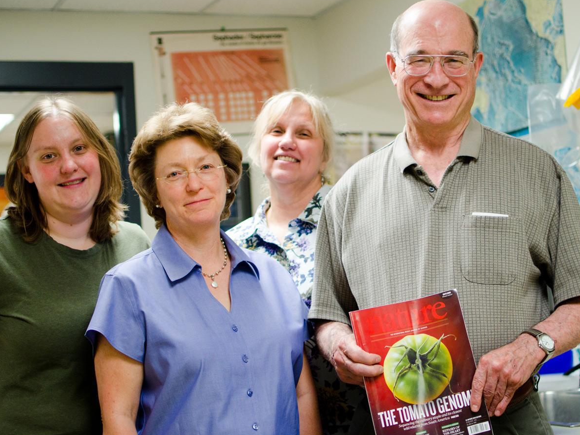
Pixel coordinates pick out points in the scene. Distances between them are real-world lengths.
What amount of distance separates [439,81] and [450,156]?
0.17 m

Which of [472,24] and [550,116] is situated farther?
[550,116]

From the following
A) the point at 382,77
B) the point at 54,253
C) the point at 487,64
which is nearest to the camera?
the point at 54,253

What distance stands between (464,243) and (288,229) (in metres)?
0.81

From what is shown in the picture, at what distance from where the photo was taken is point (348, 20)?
3954mm

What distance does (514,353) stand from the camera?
1390 mm

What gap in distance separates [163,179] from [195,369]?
0.42 meters

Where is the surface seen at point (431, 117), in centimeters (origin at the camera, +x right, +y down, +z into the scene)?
(30, -21, 156)

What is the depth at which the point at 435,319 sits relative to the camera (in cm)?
139

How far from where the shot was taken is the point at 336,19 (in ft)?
13.3

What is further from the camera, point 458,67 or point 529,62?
point 529,62

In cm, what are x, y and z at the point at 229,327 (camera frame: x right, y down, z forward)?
(-13, 23, 153)

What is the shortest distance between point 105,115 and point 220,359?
465 cm

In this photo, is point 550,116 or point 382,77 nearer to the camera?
point 550,116

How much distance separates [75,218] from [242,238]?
1.99ft

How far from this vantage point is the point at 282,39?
416cm

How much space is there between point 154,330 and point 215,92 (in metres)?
2.71

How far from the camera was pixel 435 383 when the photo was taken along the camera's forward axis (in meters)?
1.40

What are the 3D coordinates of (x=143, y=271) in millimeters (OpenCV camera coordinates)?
(-308, 114, 1525)

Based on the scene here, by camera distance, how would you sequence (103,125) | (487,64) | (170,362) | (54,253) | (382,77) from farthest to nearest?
(103,125) → (382,77) → (487,64) → (54,253) → (170,362)

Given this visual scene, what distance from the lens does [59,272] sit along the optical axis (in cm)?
170

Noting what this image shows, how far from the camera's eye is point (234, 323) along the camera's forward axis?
60.8 inches

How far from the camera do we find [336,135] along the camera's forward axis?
2.44 m
